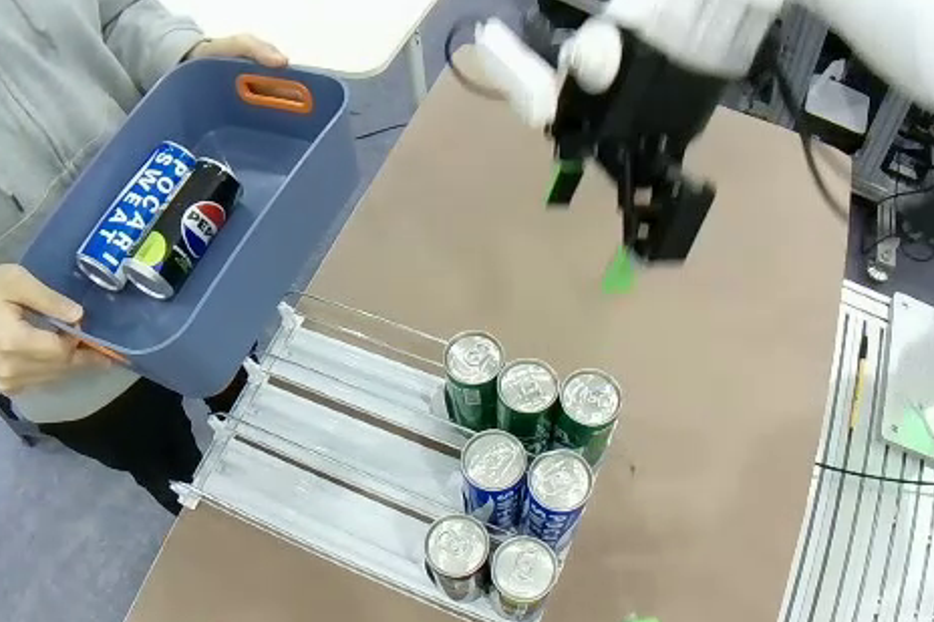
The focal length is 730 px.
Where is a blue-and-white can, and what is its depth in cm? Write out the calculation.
Position in the image: (562, 478)
Edges: (529, 485), (582, 508)
Size in the image = sqrt((582 - 529)^2 + (508 - 485)^2) = 58 px
True size ≈ 4.6 cm
Distance from the camera = focal length * true size / size in the image = 730 * 4.6 / 58 = 57.9 cm
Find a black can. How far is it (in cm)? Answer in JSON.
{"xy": [200, 210], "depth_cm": 55.9}
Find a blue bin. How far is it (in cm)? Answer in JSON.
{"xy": [274, 123], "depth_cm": 62.3}
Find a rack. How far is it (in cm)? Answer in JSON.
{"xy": [333, 455], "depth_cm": 72.8}
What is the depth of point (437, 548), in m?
0.561
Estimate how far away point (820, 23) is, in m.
1.415
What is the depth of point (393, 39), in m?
1.023
